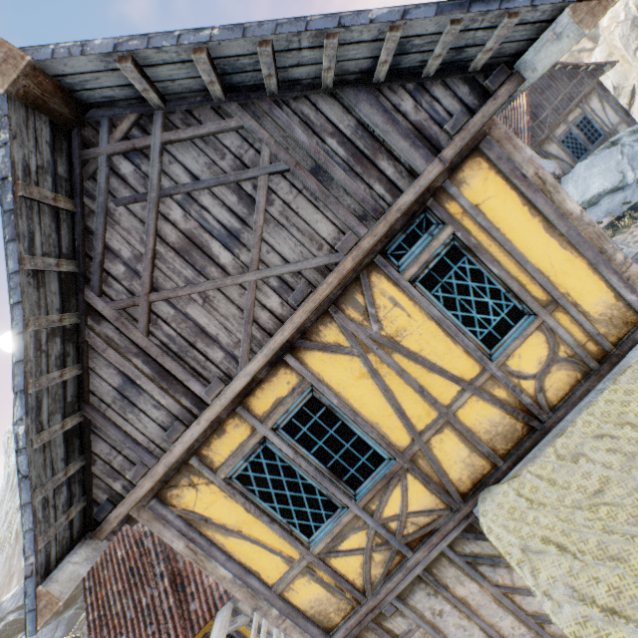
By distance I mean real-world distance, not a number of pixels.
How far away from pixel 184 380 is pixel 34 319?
51.1 inches

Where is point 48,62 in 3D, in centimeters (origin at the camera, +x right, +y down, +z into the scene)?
(-198, -188, 233)

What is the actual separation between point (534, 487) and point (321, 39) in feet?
14.5

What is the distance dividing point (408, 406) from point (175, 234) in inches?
120

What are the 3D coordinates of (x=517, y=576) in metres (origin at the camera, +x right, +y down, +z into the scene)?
(2.43, 3.15, 3.89)

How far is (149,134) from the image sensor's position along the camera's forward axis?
118 inches

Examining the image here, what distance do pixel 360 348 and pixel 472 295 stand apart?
1357 millimetres

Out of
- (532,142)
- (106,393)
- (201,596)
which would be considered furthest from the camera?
(532,142)

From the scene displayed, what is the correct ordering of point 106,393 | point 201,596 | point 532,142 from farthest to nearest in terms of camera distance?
point 532,142
point 201,596
point 106,393

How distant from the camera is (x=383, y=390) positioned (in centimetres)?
355

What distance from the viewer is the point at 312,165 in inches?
121

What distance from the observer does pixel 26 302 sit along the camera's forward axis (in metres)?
2.54

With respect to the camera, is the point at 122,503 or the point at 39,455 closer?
the point at 39,455

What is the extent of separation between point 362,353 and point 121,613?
962cm

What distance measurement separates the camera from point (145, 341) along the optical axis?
316cm

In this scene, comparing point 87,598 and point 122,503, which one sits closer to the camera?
point 122,503

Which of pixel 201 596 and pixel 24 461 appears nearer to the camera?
pixel 24 461

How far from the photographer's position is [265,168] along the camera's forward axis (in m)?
3.03

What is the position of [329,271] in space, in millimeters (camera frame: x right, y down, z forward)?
(104, -472, 3180)

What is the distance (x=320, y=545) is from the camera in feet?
12.2

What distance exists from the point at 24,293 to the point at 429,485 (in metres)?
4.33

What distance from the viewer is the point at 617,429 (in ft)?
9.65

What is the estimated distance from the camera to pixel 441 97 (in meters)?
3.05
